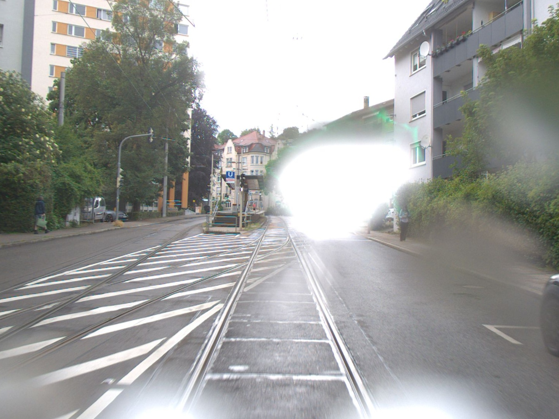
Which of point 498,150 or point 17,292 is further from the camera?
point 498,150

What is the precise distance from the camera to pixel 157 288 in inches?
429

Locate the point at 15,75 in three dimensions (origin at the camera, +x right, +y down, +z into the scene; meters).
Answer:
(-14.24, -6.89, 32.07)

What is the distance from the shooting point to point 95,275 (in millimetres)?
13100

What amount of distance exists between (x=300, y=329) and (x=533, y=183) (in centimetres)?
1128

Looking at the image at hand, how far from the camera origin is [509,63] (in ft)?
72.4

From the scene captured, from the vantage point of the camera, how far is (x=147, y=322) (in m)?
7.79

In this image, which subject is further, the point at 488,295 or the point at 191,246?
the point at 191,246

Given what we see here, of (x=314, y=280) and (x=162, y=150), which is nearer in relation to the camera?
(x=314, y=280)

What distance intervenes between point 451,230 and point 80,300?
718 inches

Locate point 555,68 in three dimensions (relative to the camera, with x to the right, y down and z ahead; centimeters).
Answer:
(959, -467, 2061)

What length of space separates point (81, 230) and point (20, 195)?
15.6 ft

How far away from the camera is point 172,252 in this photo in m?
19.0

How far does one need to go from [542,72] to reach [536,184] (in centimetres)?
741

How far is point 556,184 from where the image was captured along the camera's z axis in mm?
14726

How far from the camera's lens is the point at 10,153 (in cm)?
2980

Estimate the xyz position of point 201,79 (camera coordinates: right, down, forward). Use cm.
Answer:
(-685, -1084, 5213)

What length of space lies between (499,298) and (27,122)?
86.9 ft

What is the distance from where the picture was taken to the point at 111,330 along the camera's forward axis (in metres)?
7.27

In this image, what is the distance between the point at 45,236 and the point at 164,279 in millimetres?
15934

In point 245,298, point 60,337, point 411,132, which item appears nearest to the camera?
point 60,337

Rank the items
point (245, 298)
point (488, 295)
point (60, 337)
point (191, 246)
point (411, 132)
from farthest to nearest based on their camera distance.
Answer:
1. point (411, 132)
2. point (191, 246)
3. point (488, 295)
4. point (245, 298)
5. point (60, 337)

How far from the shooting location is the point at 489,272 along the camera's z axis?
14.6 m
